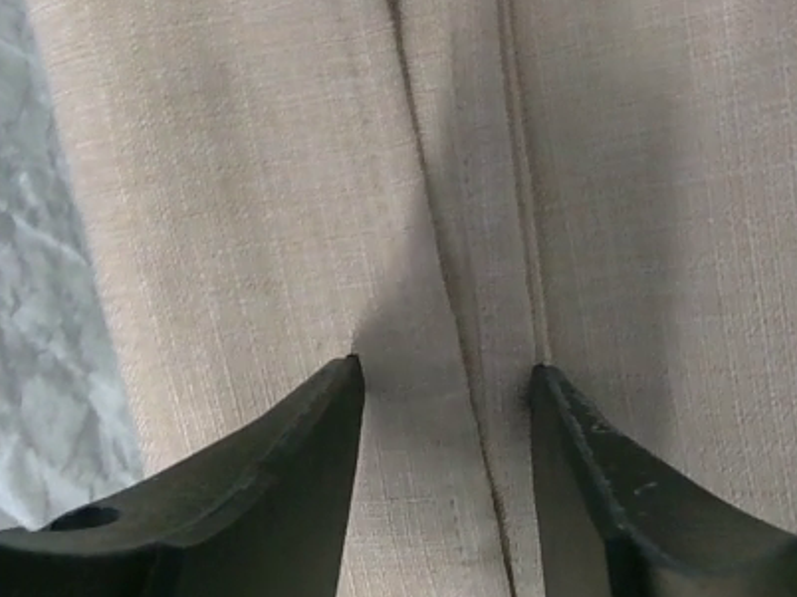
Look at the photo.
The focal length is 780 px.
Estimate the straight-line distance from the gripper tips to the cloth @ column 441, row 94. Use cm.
Looks like 5.3 cm.
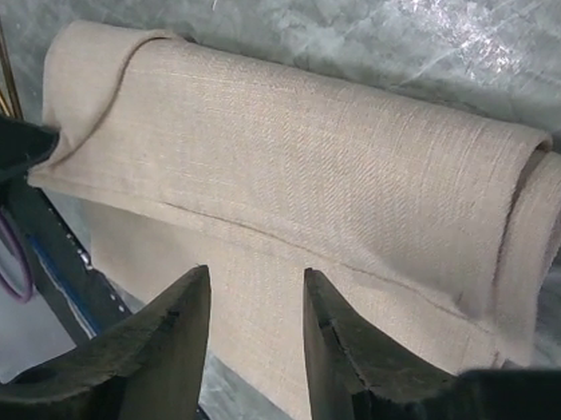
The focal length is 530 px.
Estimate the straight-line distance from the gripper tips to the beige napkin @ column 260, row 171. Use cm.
Looks like 6.2 cm.
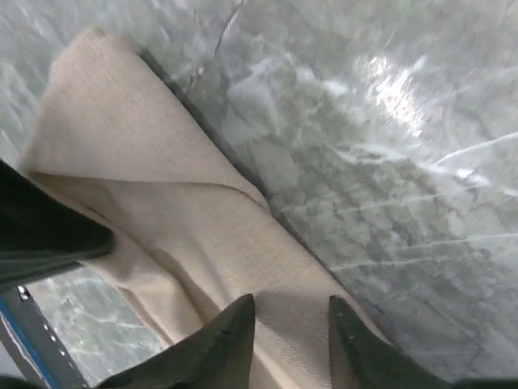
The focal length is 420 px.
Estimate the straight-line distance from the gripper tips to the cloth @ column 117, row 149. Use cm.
Looks like 9.3 cm.
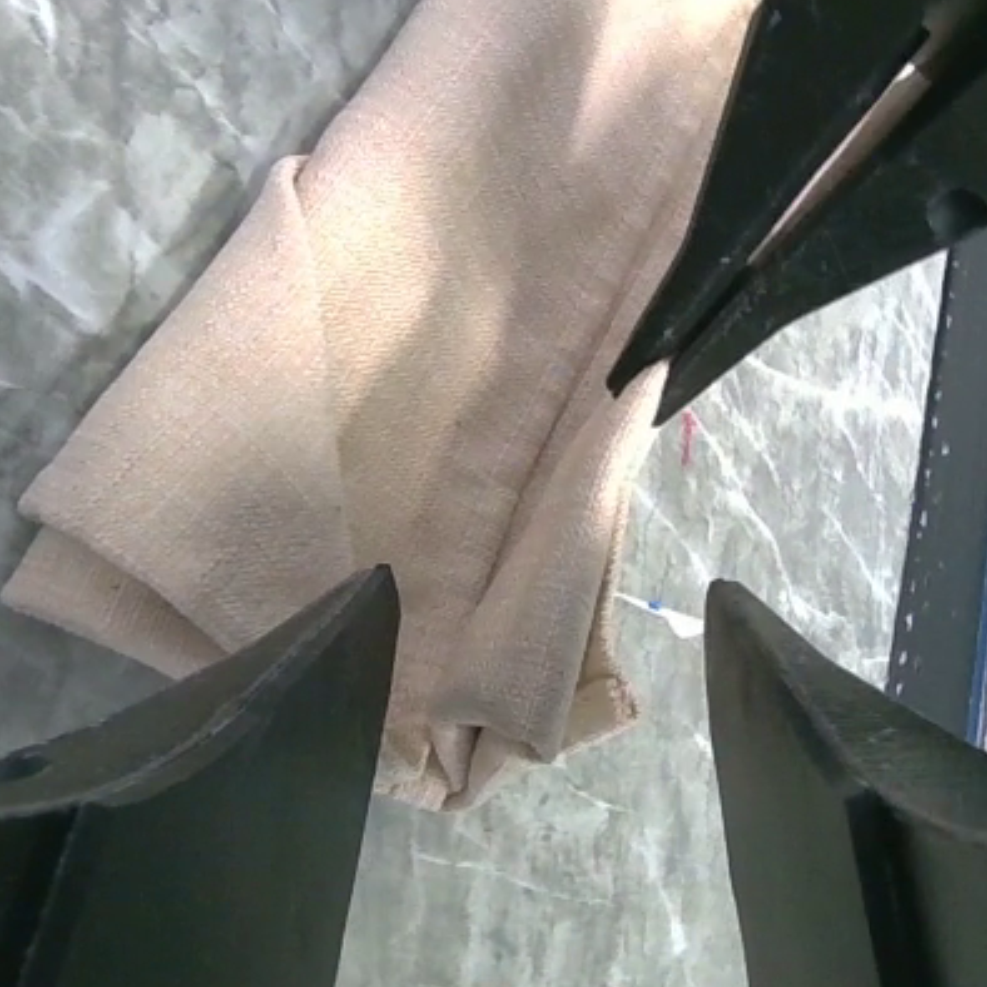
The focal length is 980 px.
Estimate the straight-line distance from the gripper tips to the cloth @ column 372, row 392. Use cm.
Looks like 6.7 cm.
